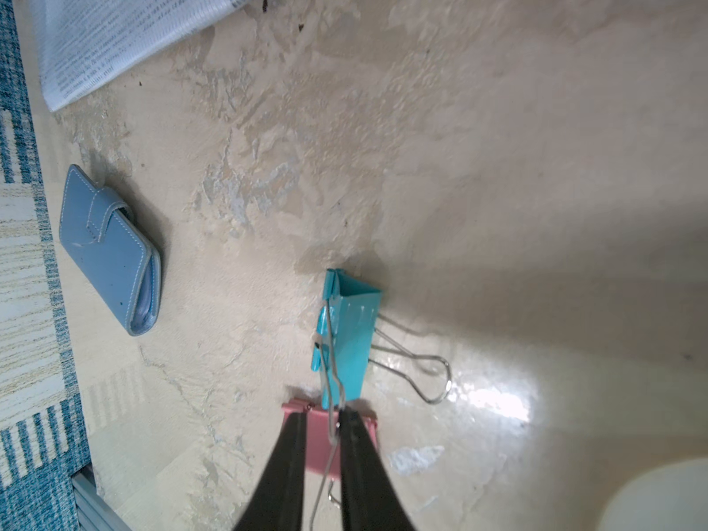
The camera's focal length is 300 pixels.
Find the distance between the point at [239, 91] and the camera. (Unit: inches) 5.3 in
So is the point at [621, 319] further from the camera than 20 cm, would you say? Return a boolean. false
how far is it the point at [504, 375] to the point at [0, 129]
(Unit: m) 0.470 m
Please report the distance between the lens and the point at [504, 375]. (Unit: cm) 11.4 cm
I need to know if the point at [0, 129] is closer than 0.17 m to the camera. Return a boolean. false
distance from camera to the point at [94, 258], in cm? 18.8 cm
